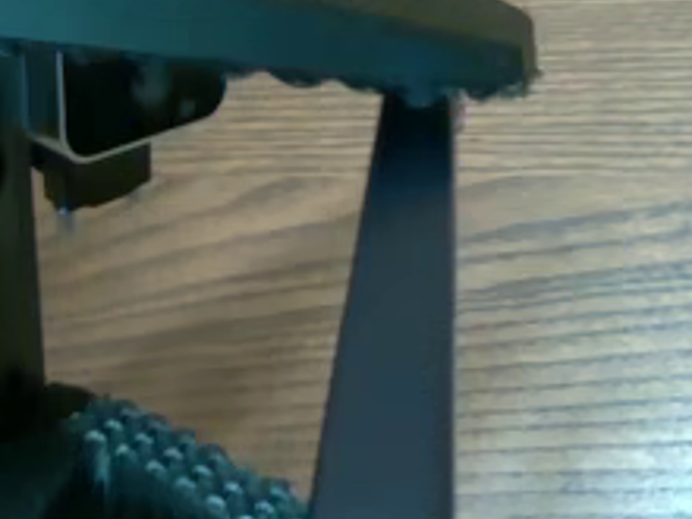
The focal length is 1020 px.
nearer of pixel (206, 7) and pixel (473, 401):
pixel (206, 7)
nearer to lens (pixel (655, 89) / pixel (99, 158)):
pixel (99, 158)
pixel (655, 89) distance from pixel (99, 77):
23.4 centimeters
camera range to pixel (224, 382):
35.8 centimeters
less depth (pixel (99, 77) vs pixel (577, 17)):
pixel (99, 77)
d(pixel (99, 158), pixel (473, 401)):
17.7 centimeters
